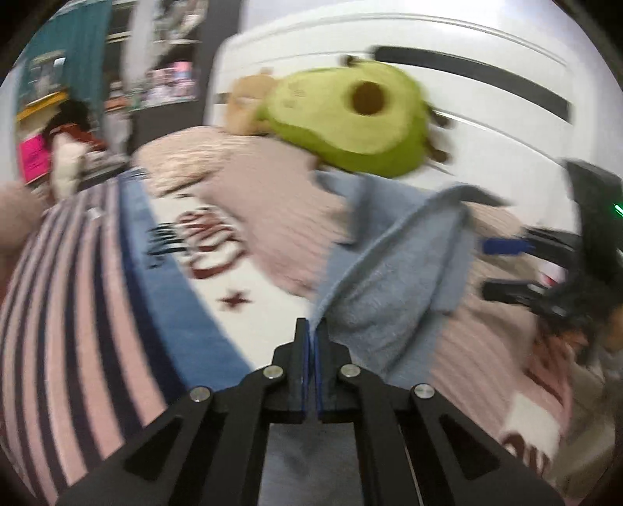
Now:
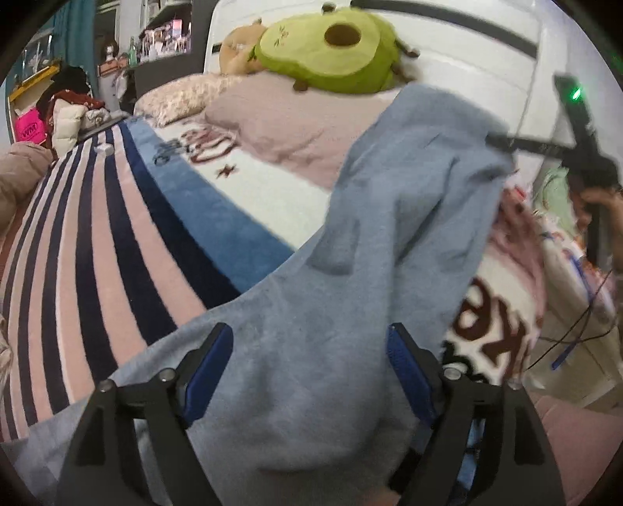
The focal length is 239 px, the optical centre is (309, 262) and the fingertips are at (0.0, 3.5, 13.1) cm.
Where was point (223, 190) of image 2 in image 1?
[230, 336]
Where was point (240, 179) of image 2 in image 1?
[252, 319]
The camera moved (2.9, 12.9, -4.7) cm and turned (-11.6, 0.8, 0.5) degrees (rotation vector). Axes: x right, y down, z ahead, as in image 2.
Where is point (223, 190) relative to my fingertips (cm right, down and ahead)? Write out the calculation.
In image 1: (230, 336)
Lens distortion: too large to triangulate
Estimated depth ≈ 30.0 cm
Right of the camera ≈ -11.7 cm
Down from the camera ≈ -9.7 cm
Offset = (right, down, depth) - fingertips = (-11.7, -9.7, 30.0) - (0.0, 3.5, 13.1) = (-11.7, -13.2, 16.9) cm
Between the fingers? no
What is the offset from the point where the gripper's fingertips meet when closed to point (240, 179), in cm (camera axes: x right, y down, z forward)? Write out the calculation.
In image 1: (252, 319)
Lens distortion: too large to triangulate
Estimated depth ≈ 31.6 cm
Right of the camera ≈ -9.8 cm
Down from the camera ≈ -11.7 cm
Offset = (right, down, depth) - fingertips = (-9.8, -11.7, 31.6) - (0.0, 3.5, 13.1) = (-9.8, -15.2, 18.5) cm
Between the fingers? no
